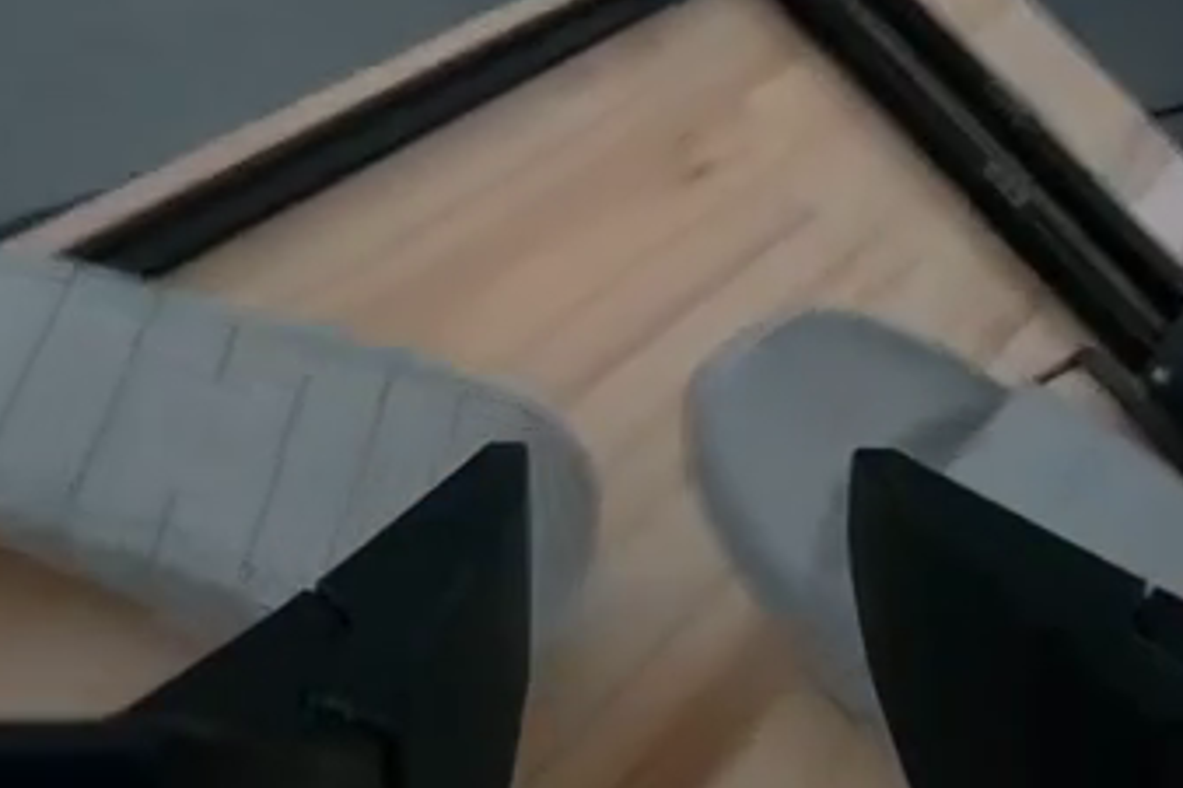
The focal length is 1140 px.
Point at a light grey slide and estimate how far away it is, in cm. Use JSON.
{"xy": [162, 439], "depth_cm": 33.5}
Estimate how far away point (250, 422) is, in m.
0.349
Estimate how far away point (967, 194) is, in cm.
62.1
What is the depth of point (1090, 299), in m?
0.605
